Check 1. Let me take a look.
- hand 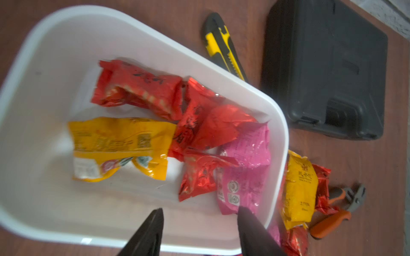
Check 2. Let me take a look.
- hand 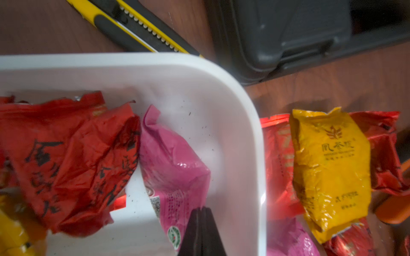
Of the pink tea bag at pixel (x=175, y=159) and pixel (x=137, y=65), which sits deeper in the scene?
the pink tea bag at pixel (x=175, y=159)

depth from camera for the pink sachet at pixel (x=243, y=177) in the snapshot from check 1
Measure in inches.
6.8 in

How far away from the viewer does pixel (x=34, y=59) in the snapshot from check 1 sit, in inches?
3.8 in

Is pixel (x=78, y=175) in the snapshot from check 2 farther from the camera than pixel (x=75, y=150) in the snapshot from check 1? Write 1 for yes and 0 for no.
0

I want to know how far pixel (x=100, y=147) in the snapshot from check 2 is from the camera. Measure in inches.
3.8 in

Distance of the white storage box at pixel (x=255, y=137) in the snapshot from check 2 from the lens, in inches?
3.4 in

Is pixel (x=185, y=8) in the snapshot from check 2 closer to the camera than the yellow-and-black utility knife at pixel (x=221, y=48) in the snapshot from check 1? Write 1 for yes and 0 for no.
1

